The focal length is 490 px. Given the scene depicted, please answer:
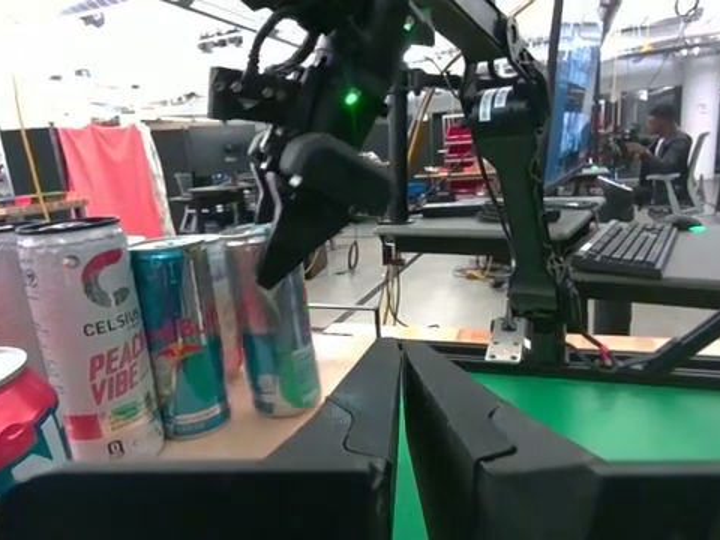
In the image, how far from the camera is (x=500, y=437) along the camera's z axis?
6.3 centimetres

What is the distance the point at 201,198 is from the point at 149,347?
420.1cm

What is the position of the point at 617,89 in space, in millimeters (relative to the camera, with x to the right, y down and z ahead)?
(2568, -1806, 4860)

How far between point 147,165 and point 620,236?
494.0 cm

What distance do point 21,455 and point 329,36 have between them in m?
0.276

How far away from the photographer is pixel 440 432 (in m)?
0.073

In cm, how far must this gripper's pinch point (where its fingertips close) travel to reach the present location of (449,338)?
75.6

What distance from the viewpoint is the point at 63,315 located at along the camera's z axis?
0.862ft

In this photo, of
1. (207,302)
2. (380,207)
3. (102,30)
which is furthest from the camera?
(102,30)

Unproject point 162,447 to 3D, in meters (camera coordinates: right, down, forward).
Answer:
(-0.133, 0.119, 0.322)

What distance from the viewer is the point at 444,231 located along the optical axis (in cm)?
114.0

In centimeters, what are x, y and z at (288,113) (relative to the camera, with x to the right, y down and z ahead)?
(-4.6, -10.2, 31.5)

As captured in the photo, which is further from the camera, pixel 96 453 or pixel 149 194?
pixel 149 194

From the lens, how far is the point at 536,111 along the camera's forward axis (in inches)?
20.69

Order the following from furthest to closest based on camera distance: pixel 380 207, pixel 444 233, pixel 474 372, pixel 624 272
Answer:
1. pixel 444 233
2. pixel 624 272
3. pixel 474 372
4. pixel 380 207

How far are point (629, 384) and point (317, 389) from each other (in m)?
0.496

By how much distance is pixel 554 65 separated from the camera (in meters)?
0.922

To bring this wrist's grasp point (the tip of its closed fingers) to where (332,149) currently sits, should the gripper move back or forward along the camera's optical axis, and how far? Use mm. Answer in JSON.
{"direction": "forward", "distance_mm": 148}

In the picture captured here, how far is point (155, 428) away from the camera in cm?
31.2

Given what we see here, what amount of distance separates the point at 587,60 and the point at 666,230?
1.525 feet

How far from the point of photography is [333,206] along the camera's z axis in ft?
1.012

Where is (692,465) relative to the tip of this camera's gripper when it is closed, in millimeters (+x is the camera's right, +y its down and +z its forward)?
(15, -6, -75)

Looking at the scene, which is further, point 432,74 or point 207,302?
point 432,74

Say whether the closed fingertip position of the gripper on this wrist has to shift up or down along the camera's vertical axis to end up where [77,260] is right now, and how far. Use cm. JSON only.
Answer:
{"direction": "up", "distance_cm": 2.5}

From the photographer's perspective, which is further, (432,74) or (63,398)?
(432,74)

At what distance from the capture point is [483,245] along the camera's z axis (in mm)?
1088

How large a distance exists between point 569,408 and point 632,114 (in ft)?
17.007
